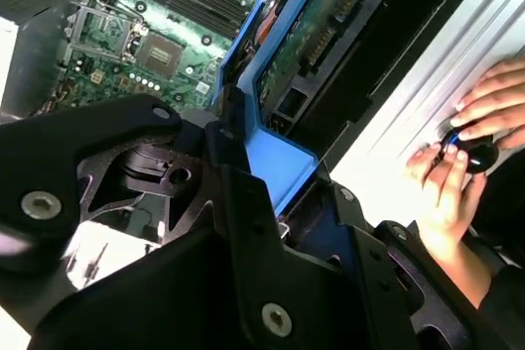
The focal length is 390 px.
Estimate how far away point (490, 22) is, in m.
0.44
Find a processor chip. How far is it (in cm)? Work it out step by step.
Location: (158, 55)
Endpoints: (142, 46), (178, 63)
Size in pixels = √((178 - 142)² + (63 - 46)²) = 40 px
Physical size ≈ 4.2 cm
Depth = focal length × physical size / size in pixels = 390 × 4.2 / 40 = 41.0 cm
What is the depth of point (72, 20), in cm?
38.0
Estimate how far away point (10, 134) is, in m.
0.08
